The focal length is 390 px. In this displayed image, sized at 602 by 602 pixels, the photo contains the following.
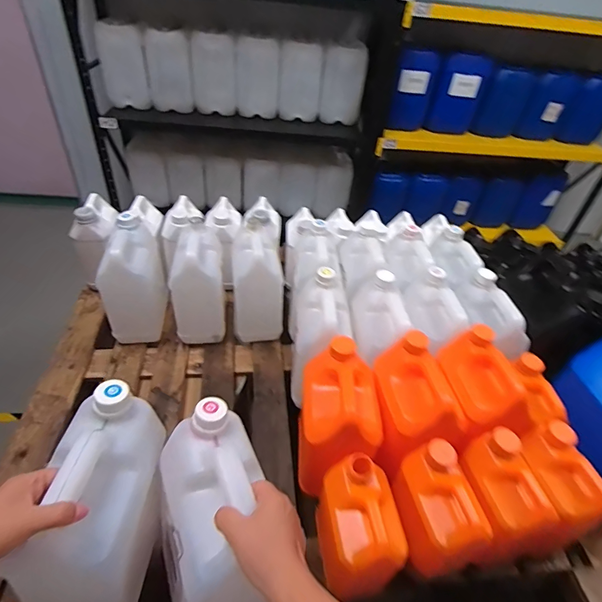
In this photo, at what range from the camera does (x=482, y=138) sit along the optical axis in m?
2.386

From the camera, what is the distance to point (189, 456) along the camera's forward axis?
1.547 ft

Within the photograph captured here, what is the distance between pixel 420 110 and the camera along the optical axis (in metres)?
2.234

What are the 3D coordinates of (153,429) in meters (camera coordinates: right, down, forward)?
(-0.190, 0.165, 0.504)

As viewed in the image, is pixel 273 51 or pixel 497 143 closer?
pixel 273 51

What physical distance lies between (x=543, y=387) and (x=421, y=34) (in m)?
1.947

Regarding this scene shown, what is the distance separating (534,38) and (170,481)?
2.756m

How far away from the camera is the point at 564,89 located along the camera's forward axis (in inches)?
86.63

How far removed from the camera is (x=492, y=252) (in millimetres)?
1235

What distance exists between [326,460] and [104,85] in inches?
87.53

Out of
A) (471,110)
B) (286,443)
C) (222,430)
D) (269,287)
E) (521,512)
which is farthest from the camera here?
(471,110)

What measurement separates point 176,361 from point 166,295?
183 millimetres

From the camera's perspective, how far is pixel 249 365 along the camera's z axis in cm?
107.4

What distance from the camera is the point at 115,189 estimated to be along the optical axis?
237.0 centimetres

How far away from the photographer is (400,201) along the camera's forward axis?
8.591 ft

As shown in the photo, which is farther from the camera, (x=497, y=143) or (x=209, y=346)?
(x=497, y=143)

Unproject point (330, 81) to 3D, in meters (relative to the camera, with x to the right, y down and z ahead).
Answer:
(0.165, -1.216, 2.169)

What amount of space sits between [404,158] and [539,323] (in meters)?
1.773

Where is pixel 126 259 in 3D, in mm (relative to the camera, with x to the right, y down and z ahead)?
(-398, -95, 892)

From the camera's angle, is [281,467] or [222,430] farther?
[281,467]

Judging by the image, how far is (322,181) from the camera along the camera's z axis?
2595 millimetres

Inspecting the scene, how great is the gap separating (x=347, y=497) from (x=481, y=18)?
240.6 centimetres

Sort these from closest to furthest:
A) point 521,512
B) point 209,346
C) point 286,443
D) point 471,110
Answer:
point 521,512, point 286,443, point 209,346, point 471,110
